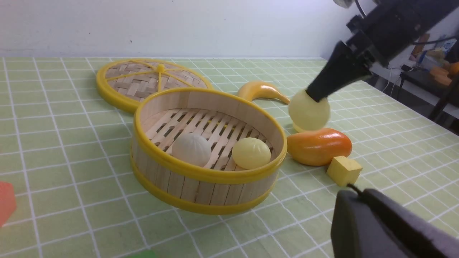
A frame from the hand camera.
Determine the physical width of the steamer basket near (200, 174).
Best guess: 19.8 cm.
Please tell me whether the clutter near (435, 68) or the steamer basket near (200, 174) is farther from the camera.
The clutter is further.
